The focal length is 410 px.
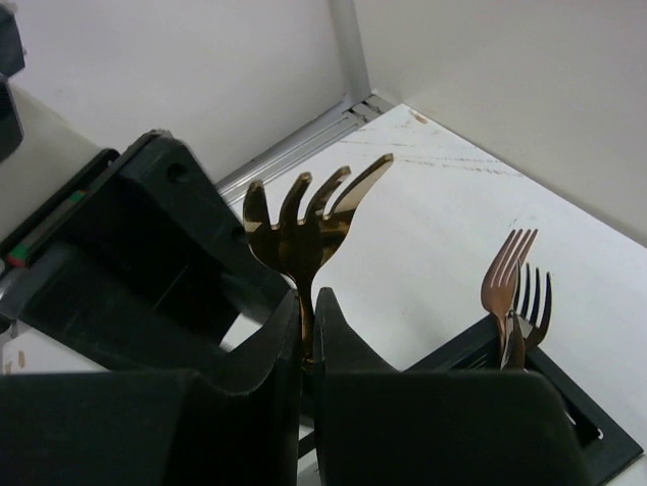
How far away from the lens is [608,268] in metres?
0.41

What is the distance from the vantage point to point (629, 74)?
0.34 meters

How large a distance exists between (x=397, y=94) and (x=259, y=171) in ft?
0.85

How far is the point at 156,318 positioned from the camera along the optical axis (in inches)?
5.20

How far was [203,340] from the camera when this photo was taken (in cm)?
14.1

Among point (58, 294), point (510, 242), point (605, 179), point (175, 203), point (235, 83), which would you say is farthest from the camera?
point (235, 83)

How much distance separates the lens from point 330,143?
2.184 ft

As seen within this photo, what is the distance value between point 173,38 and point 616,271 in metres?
0.62

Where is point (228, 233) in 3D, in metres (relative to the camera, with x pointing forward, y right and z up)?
(0.150, -0.035, 0.004)

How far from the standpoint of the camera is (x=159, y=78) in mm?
581

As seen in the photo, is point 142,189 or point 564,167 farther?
point 564,167

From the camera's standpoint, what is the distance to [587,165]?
423mm

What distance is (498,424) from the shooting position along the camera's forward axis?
0.03 meters

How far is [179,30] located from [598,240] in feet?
1.94

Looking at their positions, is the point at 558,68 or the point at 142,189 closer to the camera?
the point at 142,189

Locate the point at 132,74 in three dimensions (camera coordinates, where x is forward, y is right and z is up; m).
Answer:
(0.557, -0.265, 0.234)

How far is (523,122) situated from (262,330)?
0.47 meters
